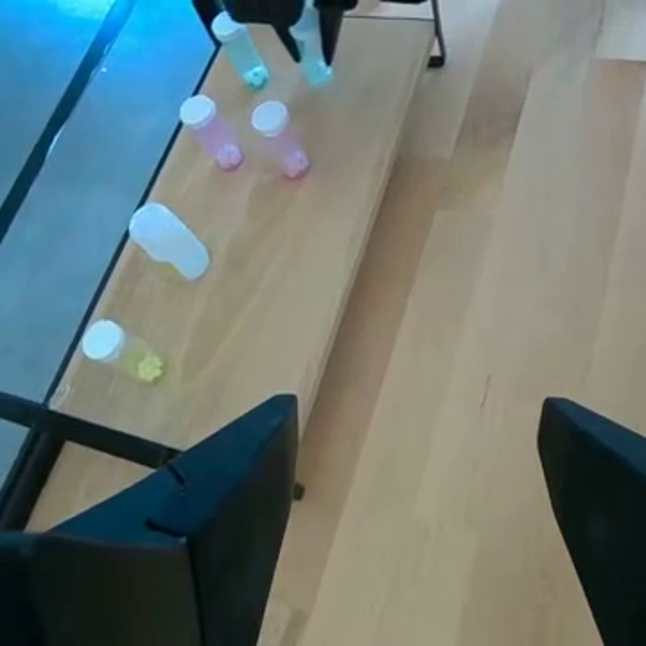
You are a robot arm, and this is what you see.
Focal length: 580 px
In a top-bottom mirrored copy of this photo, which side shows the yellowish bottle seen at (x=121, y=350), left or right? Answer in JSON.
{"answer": "left"}
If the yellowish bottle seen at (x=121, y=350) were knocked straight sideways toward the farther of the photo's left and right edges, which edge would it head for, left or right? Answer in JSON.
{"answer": "right"}
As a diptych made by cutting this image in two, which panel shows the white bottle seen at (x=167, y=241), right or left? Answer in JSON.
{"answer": "left"}
